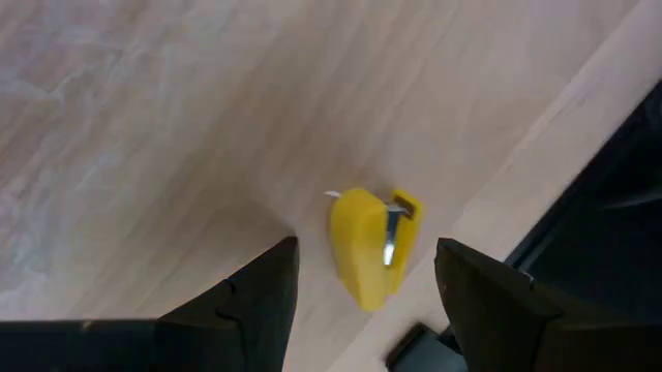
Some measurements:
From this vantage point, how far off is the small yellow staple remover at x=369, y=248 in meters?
I'd say 0.101m.

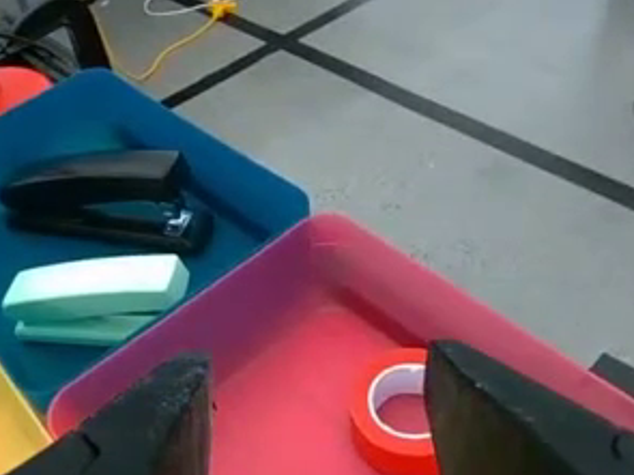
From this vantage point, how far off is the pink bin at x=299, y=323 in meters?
I'd say 0.408m.

